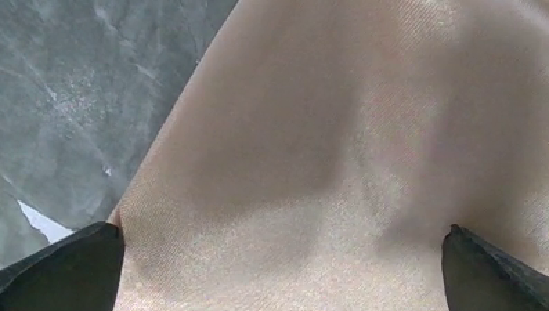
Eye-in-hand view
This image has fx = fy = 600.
**Could you estimate how far the napkin near (382, 192) is from the camera?
a. 14.6 cm
b. 26.0 cm
c. 8.2 cm
d. 4.6 cm**
a

**What distance is the spot at (537, 241) from the camera at?
a. 14.4 cm
b. 6.4 cm
c. 9.6 cm**
a

**For the spot at (509, 306) and the spot at (407, 96), which is farther from the camera?
a. the spot at (407, 96)
b. the spot at (509, 306)**
a

**What's the camera depth reading for the spot at (508, 97)?
a. 13.1 cm
b. 6.3 cm**
a

